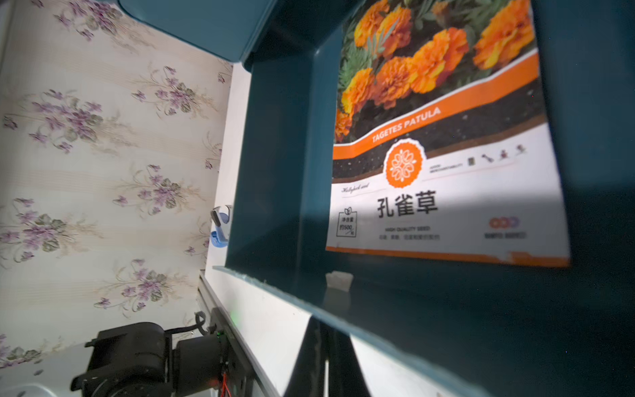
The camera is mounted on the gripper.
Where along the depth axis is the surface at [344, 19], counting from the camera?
Approximately 6.8 inches.
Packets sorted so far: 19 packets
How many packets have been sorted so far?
19 packets
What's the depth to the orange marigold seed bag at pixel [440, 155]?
Approximately 4.0 inches.
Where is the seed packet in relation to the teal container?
The seed packet is inside the teal container.
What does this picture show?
A seed packet with orange flowers on it lies in a dark teal container, with flowered wallpaper or fabric and a black mechanical part off to the left.
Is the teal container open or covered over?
The teal container is open.
